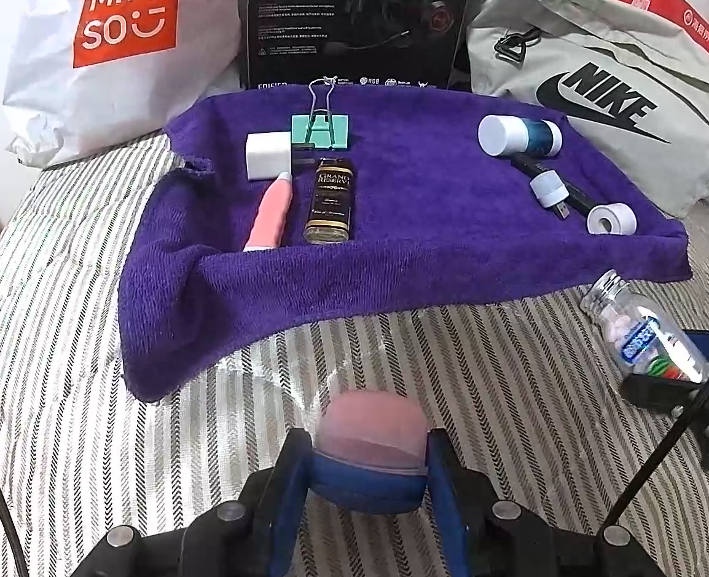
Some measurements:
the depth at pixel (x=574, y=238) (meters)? 0.176 m
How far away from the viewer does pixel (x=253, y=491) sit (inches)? 3.2 in
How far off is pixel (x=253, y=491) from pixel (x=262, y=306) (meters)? 0.087 m
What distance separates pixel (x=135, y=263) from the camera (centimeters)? 13.0 cm
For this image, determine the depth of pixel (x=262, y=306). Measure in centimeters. 15.6 cm
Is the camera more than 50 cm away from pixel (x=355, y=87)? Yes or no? no
